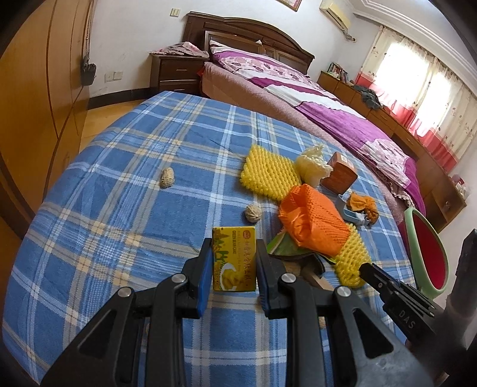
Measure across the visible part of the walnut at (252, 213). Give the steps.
Actual size: about 1.9 cm
Opposite edges: (246, 206), (259, 220)
Apparent size = sqrt((259 - 246)^2 + (220 - 206)^2) = 19 px
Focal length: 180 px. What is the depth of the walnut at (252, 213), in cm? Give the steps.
Distance = focal length * actual size / apparent size = 180 * 1.9 / 19 = 18.0 cm
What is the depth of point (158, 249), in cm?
14.0
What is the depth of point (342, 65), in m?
2.434
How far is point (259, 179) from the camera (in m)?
0.212
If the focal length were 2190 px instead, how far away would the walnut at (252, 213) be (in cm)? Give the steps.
Distance = focal length * actual size / apparent size = 2190 * 1.9 / 19 = 219.0 cm
